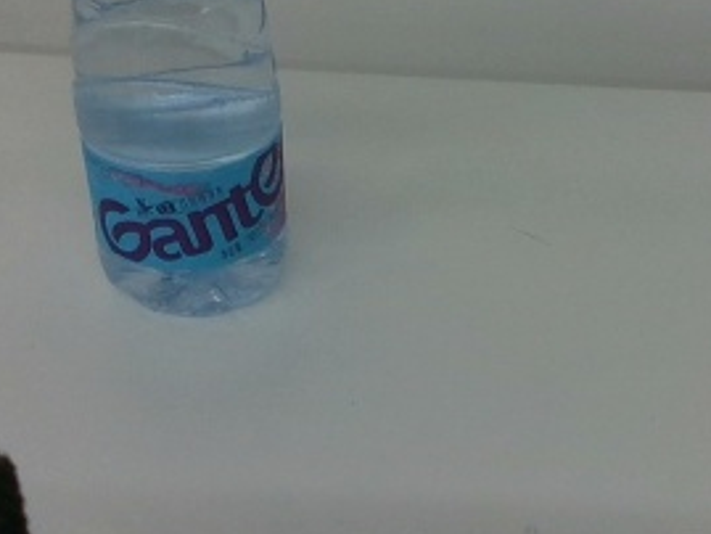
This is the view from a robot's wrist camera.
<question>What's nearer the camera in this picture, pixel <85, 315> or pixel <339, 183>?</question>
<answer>pixel <85, 315></answer>
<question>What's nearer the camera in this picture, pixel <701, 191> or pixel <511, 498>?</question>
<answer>pixel <511, 498></answer>
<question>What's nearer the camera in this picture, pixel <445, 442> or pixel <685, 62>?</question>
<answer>pixel <445, 442></answer>
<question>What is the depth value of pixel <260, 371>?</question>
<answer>40 cm</answer>
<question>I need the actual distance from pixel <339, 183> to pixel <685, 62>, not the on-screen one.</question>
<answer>24 cm</answer>
